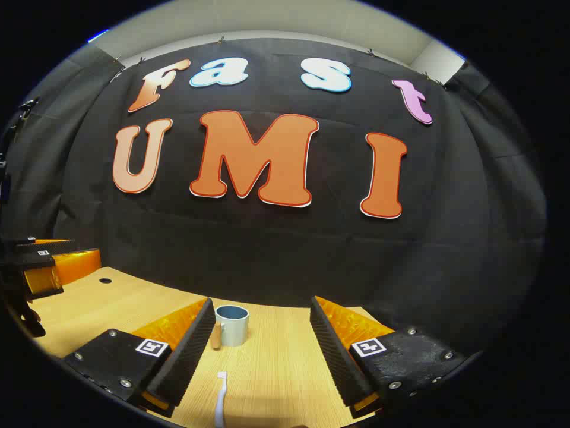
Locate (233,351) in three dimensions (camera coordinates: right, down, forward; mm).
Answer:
(-95, 324, 289)

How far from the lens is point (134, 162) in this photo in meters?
0.495

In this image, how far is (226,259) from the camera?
545mm

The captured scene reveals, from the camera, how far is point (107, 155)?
45.7cm

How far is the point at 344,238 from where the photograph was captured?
55.0 cm

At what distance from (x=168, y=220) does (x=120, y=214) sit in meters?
0.228

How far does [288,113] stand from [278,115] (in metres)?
0.032

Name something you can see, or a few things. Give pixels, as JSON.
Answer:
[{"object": "wooden desktop", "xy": [271, 368]}]

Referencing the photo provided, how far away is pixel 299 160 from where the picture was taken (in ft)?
1.662

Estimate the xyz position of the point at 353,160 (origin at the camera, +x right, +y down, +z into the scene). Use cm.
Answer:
(20.6, -17.7, 51.9)

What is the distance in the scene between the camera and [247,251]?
544mm

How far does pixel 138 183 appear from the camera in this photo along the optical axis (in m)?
0.497

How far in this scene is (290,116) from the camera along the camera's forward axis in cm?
49.3

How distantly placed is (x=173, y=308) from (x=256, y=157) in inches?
21.53

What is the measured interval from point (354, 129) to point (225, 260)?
607mm
